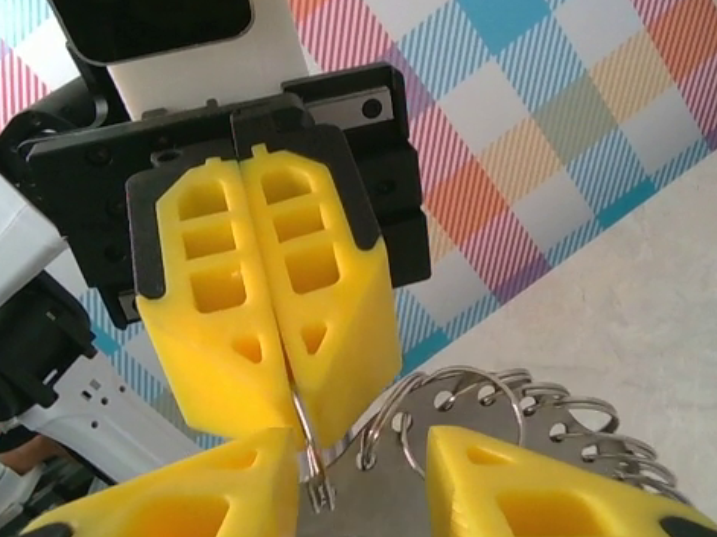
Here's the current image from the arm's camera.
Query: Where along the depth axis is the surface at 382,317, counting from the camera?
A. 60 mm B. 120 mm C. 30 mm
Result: B
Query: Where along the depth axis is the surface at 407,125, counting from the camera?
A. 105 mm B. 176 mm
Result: B
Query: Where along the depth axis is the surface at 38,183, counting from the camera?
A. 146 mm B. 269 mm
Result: A
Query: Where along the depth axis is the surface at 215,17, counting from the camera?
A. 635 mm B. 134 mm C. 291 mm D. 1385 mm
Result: B
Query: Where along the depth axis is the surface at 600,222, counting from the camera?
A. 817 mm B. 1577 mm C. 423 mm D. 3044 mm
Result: A
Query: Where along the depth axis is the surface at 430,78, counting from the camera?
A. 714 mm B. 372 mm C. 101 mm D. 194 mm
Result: A
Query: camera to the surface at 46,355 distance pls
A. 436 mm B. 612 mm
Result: A
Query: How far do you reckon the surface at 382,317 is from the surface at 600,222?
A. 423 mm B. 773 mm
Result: B
